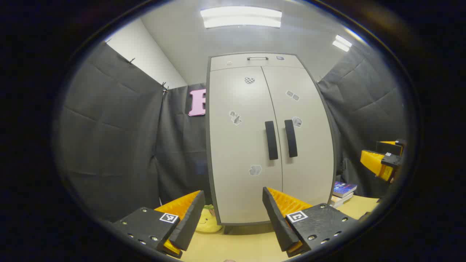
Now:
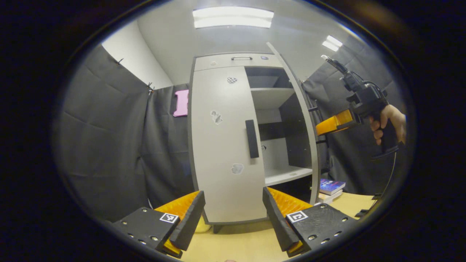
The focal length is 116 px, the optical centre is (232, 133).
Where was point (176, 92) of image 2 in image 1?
[191, 92]
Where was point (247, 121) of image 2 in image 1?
[266, 122]
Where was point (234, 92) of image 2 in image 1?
[252, 92]
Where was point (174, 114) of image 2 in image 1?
[190, 114]
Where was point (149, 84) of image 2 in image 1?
[163, 84]
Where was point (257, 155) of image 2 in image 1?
[276, 157]
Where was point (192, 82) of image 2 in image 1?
[208, 82]
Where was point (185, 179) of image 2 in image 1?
[200, 179]
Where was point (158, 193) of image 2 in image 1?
[171, 193]
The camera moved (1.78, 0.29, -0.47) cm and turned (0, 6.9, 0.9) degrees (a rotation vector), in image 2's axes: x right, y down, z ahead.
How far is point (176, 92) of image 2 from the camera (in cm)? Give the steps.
Same point in image 1: (191, 92)
Lens distortion: too large to triangulate
Depth by eye: about 109.3 cm
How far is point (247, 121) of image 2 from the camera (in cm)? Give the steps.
Same point in image 1: (266, 122)
Lens distortion: small
Corrected for the turn = (266, 122) rotated by (0, -6.9, -0.9) degrees = (251, 122)
Parallax in x = 251 - 247 = 4 px, too small to triangulate
Depth by eye: about 39.6 cm
